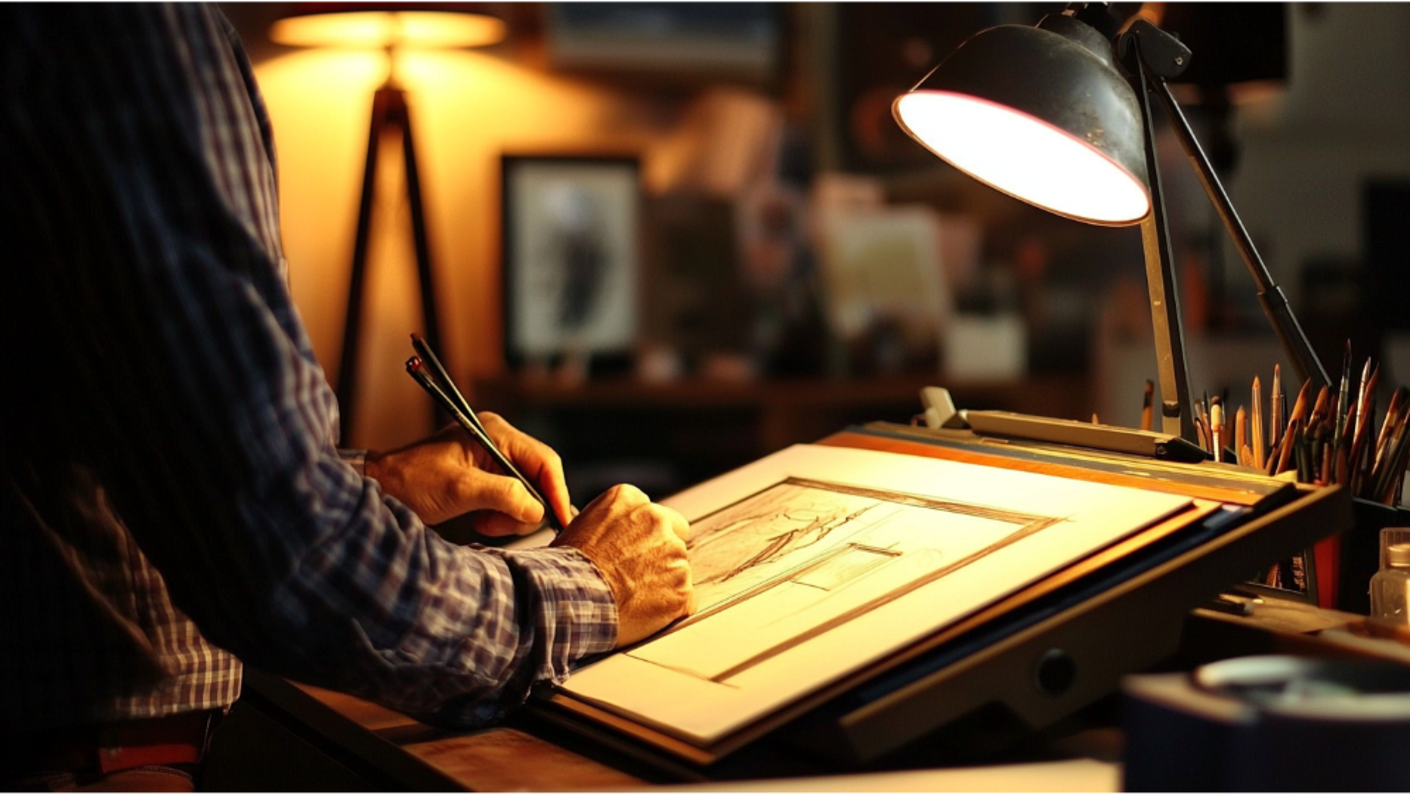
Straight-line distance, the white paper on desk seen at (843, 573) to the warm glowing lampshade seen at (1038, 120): 0.35 m.
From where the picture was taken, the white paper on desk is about 1.48 m away.
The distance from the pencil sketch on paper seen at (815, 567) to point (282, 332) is 0.42 m.
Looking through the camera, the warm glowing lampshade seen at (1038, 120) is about 1.46 m away.
